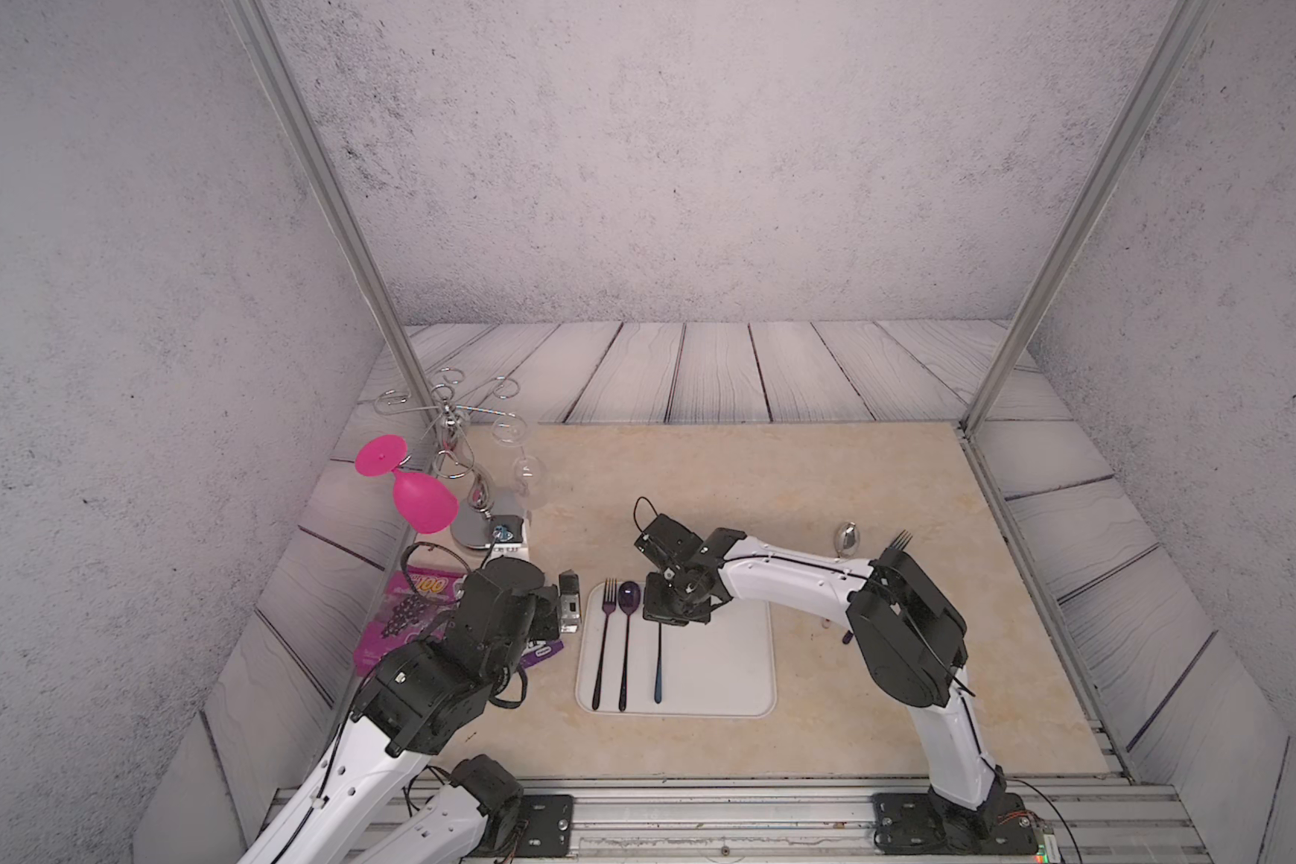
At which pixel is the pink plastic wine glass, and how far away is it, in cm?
(425, 502), 87.8 cm
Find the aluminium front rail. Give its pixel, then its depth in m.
(1088, 828), 0.756 m
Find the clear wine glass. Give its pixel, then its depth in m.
(533, 484), 0.957 m
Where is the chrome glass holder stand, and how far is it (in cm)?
(457, 425), 83.7 cm
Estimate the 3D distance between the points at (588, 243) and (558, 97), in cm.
21.7
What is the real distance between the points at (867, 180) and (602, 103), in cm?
42.0
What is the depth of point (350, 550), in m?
0.94
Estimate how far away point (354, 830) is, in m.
0.43
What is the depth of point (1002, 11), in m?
0.73
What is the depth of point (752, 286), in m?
1.02
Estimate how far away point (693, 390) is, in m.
1.20
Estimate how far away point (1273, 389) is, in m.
0.64
